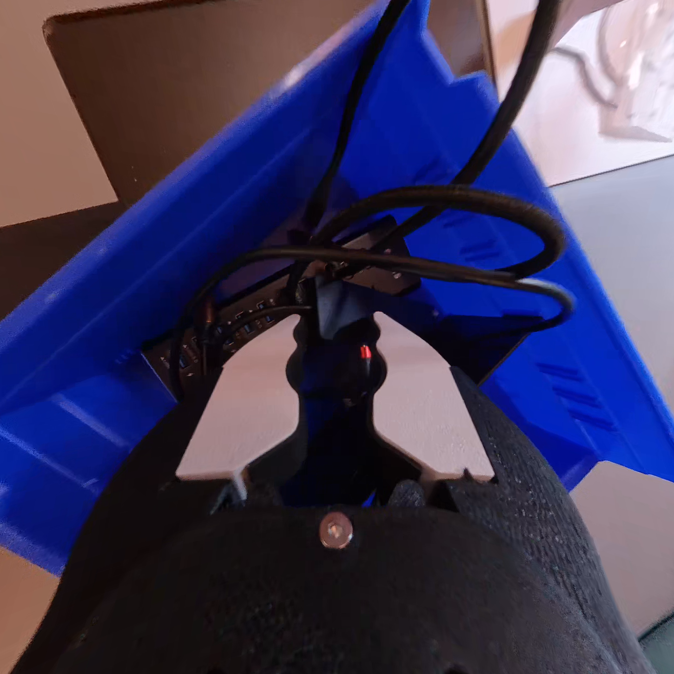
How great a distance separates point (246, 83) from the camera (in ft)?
0.55

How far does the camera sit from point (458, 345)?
0.17 m

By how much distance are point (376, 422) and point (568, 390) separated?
171mm

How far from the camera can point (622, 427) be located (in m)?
0.17

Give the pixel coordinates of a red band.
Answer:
(363,353)

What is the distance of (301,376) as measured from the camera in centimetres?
11.0

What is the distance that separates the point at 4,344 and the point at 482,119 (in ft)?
0.55

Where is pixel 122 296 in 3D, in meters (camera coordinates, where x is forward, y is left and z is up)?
(0.104, 0.079, 0.015)

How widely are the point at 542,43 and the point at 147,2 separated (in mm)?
212

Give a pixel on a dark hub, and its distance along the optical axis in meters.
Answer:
(251,321), 0.156 meters

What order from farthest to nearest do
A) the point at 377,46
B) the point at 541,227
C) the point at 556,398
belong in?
the point at 556,398 > the point at 377,46 > the point at 541,227

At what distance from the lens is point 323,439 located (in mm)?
194

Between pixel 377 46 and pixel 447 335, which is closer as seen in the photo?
pixel 377 46

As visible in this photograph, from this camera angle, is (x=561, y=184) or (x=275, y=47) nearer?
(x=275, y=47)

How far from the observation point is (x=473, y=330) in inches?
6.78

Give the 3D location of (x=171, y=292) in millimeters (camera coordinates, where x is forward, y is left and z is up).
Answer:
(134, 78, 21)

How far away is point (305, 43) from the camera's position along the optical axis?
17.1 cm

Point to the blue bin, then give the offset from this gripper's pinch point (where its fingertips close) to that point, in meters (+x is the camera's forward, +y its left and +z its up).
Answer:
(226, 204), offset (-0.037, 0.041, 0.041)

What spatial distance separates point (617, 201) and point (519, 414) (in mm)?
199

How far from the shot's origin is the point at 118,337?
0.13m
